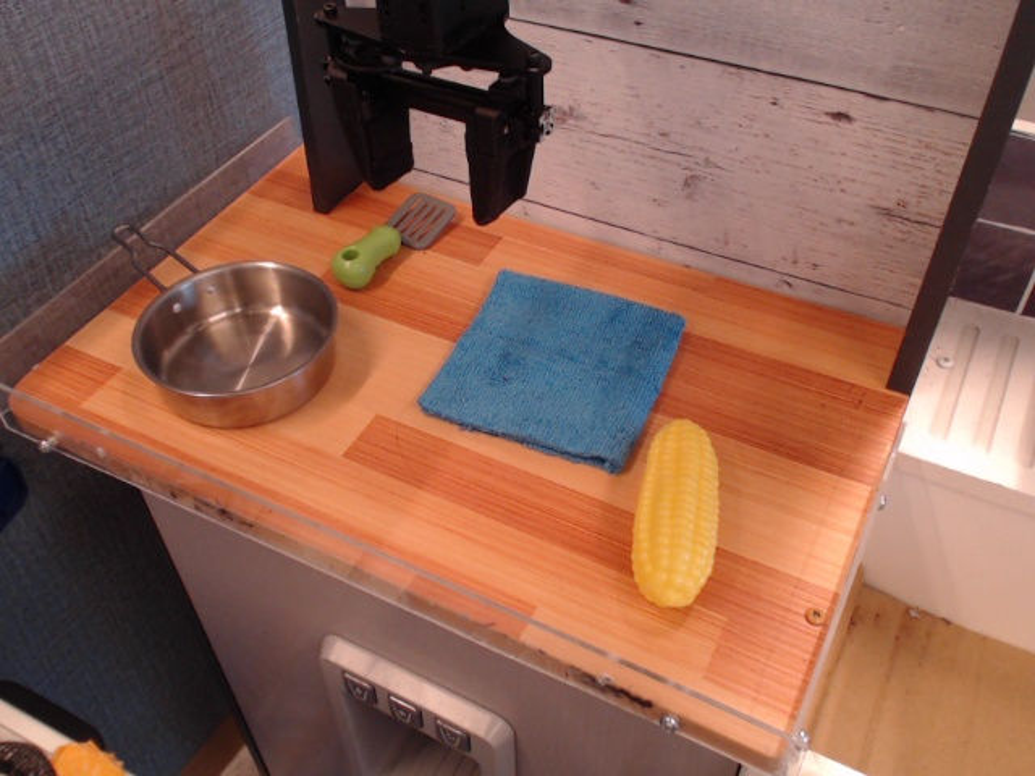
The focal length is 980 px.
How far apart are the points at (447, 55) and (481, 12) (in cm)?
2.6
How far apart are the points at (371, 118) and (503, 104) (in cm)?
6.8
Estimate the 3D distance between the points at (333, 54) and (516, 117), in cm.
8.7
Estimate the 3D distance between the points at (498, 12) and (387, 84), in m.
0.05
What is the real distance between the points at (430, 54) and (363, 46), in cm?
4.8
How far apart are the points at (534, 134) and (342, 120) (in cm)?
8.6
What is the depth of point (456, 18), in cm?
34.8
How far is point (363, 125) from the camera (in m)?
0.39
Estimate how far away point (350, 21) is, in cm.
37.3
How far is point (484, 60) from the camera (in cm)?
34.2
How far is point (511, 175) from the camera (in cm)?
38.4
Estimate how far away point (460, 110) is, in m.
0.36
